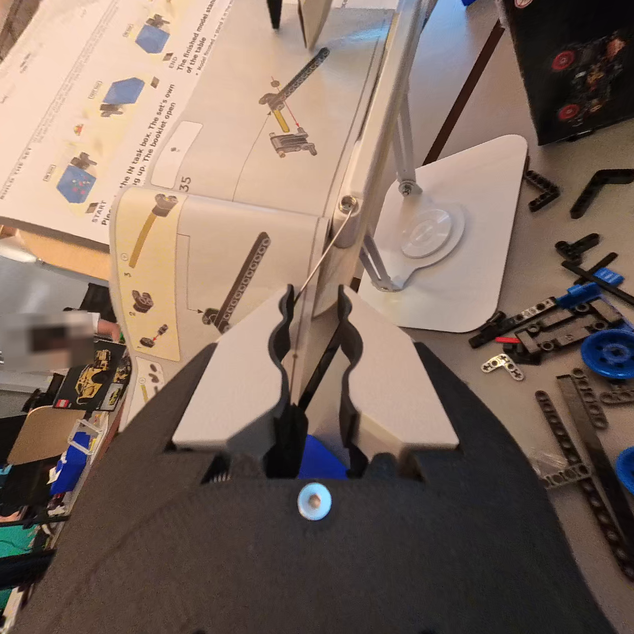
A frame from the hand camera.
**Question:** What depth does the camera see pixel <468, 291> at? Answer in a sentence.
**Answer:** As far as I can tell, pixel <468, 291> is 263 mm from the camera.

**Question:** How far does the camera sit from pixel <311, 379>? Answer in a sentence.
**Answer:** The distance between the lens and pixel <311, 379> is 384 mm.

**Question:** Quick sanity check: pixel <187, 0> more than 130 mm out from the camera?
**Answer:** yes

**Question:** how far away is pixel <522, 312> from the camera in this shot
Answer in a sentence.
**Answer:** Seen from the camera, pixel <522, 312> lies at a depth of 220 mm.

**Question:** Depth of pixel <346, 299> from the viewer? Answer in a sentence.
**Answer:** Looking through the camera, pixel <346, 299> is about 120 mm away.

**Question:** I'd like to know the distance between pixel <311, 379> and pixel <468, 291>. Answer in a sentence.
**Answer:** The distance separating pixel <311, 379> and pixel <468, 291> is roughly 230 mm.

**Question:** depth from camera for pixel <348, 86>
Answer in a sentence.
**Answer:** In this image, the depth of pixel <348, 86> is roughly 181 mm.

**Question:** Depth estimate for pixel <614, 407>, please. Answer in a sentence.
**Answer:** Pixel <614, 407> appears at a camera distance of 175 mm.

